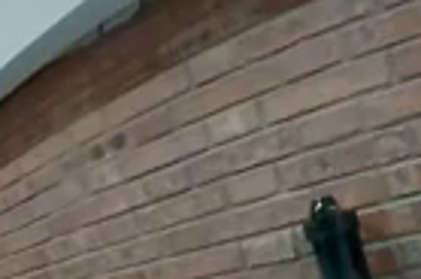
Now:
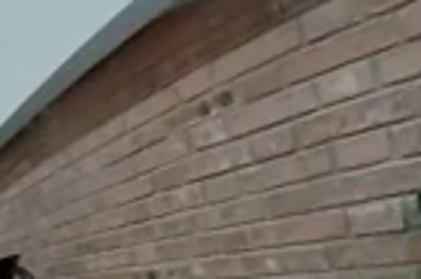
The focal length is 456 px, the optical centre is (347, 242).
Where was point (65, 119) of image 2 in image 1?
out of view
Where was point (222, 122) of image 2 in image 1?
[116, 165]
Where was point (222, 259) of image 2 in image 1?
out of view
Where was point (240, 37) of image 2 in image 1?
[131, 82]
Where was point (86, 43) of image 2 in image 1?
out of view
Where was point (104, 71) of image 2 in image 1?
out of view
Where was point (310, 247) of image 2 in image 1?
out of view
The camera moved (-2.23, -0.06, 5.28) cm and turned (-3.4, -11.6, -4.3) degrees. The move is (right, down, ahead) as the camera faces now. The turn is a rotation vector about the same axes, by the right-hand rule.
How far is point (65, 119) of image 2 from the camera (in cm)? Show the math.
Match in image 1: out of view, so can't triangulate
Depth by eye ≈ 125.6 cm
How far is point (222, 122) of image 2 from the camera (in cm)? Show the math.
Match in image 1: (116, 165)
Lens distortion: too large to triangulate
Depth by eye ≈ 91.3 cm
